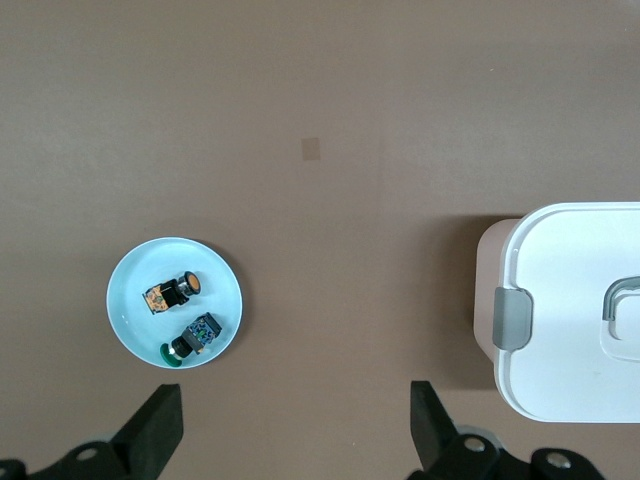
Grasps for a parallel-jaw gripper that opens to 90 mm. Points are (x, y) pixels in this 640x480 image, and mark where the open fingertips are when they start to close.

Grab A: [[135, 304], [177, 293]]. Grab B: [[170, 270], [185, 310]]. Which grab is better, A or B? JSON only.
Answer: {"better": "B", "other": "finger_hits_object"}

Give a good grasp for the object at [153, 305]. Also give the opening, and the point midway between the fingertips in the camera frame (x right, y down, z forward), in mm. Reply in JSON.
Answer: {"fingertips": [[167, 272], [185, 309]], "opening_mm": 58, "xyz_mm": [-204, 65, 538]}

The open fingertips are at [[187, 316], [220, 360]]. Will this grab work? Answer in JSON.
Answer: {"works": true}

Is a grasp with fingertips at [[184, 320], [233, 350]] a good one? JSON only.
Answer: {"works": true}

